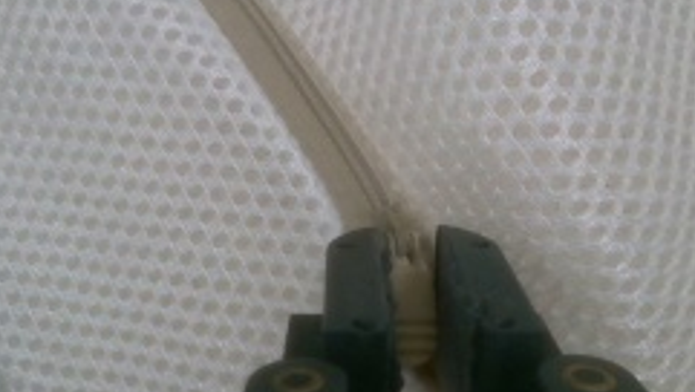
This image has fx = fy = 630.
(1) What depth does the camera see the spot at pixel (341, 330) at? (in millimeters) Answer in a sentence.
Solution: From the lens, the spot at pixel (341, 330) is about 72 millimeters away.
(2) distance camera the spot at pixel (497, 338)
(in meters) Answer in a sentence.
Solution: The distance from the camera to the spot at pixel (497, 338) is 0.071 meters.
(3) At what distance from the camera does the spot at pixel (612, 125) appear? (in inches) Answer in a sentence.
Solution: Seen from the camera, the spot at pixel (612, 125) lies at a depth of 4.5 inches.
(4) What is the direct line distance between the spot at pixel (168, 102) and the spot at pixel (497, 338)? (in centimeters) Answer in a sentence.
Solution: Measured in 3D, the distance from the spot at pixel (168, 102) to the spot at pixel (497, 338) is 6.3 centimeters.
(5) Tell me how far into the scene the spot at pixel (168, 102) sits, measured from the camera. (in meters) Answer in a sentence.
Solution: The distance from the camera to the spot at pixel (168, 102) is 0.101 meters.
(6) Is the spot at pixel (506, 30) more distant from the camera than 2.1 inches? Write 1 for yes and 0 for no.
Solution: 1
